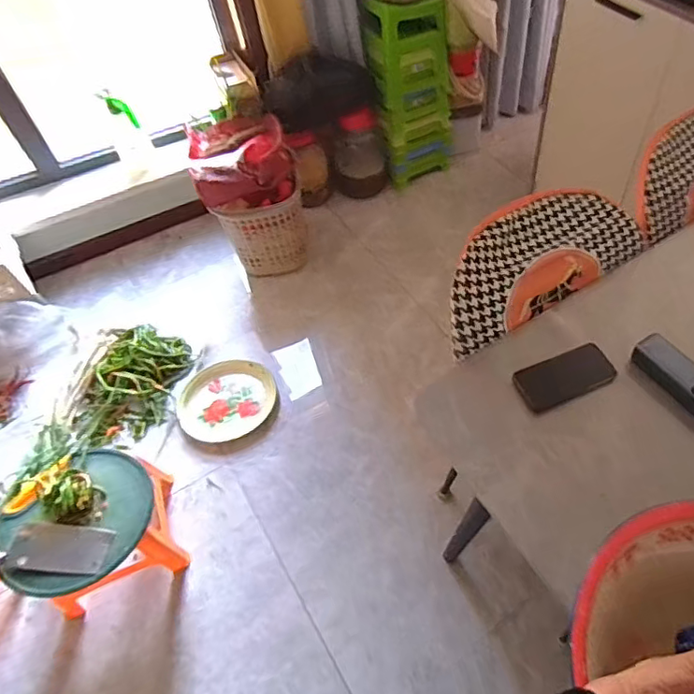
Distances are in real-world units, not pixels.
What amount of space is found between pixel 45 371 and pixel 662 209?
1.947m

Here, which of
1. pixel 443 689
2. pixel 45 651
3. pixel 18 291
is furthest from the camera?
pixel 18 291

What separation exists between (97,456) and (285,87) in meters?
1.492

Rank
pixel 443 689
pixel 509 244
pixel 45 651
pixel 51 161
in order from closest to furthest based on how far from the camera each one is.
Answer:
pixel 509 244, pixel 443 689, pixel 45 651, pixel 51 161

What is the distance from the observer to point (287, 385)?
1.896 m

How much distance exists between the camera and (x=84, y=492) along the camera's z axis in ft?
4.687

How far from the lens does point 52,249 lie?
2.238m

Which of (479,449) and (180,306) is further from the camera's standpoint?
(180,306)

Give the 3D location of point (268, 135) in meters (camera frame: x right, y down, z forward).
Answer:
(-0.252, -0.755, 1.988)

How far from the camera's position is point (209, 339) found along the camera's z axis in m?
2.074

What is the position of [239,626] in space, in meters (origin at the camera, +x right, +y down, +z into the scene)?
(-0.249, 0.707, 1.487)

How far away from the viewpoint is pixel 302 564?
1.552 meters

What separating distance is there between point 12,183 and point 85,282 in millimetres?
405

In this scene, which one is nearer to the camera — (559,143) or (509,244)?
(509,244)

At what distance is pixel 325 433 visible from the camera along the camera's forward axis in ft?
5.808

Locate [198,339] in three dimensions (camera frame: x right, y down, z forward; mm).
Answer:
(-497, -31, 2081)

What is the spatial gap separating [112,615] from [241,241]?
121.7 centimetres

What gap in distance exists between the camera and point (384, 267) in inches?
87.25

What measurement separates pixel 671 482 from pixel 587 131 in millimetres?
1287

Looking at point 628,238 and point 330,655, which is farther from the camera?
point 330,655

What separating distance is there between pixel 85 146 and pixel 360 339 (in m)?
1.250

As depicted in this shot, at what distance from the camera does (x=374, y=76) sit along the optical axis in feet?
7.087

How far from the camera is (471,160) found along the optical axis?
2.686 m
